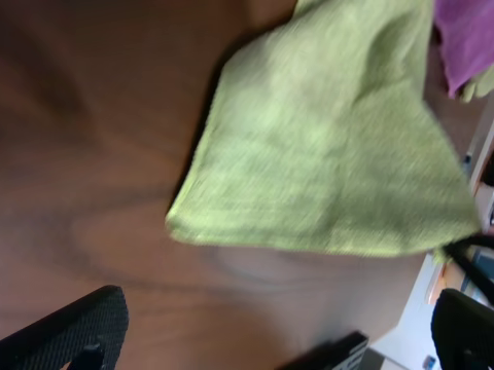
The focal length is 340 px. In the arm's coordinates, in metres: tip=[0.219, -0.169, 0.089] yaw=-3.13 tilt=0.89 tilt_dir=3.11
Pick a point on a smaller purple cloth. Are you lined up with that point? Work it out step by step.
Smaller purple cloth: at (466, 19)
Spot straight below the gripper: (98, 191)
Gap right in the picture ≈ 0.440 m
Gap up in the picture ≈ 0.068 m
Picture right, in the arm's axes = (cos(yaw), sin(yaw)) = (cos(-3.13), sin(-3.13)) = (-1.000, -0.012)
Picture up, in the arm's axes = (-sin(yaw), cos(yaw)) = (0.012, -1.000)
Move = gap right × picture right + gap up × picture up = 0.440 × (-1.000, -0.012) + 0.068 × (0.012, -1.000) = (-0.439, -0.073) m
New position = tip + move = (0.219, -0.169) + (-0.439, -0.073) = (-0.220, -0.242) m
Distance to move = √((-0.439)² + (-0.073)²) = 0.445 m
Lined up (within 0.02 m)? 0.445 ≥ 0.02, so no
